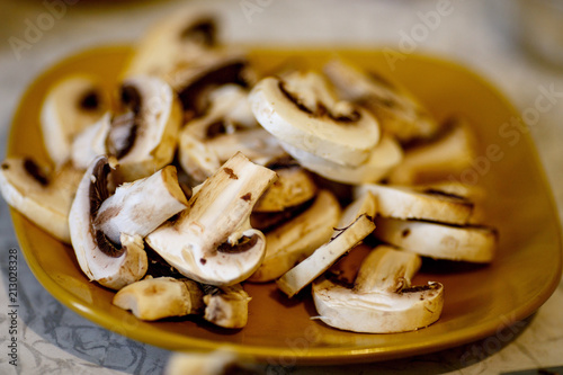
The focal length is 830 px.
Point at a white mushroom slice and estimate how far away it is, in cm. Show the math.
Pixel: (95, 241)
Edge pixels: (87, 169), (118, 288)
Apparent size = sqrt((118 - 87)^2 + (288 - 169)^2) = 123 px
Physical size: about 3.9 cm
Depth = focal length * physical size / apparent size = 830 * 3.9 / 123 = 26.3 cm
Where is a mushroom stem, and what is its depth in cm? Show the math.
Pixel: (141, 205)
Edge pixels: (98, 229), (179, 185)
Apparent size = sqrt((179 - 98)^2 + (229 - 185)^2) = 92 px
Physical size: about 2.9 cm
Depth = focal length * physical size / apparent size = 830 * 2.9 / 92 = 26.2 cm
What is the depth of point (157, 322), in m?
0.252
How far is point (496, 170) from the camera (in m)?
0.350
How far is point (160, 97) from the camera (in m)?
0.306
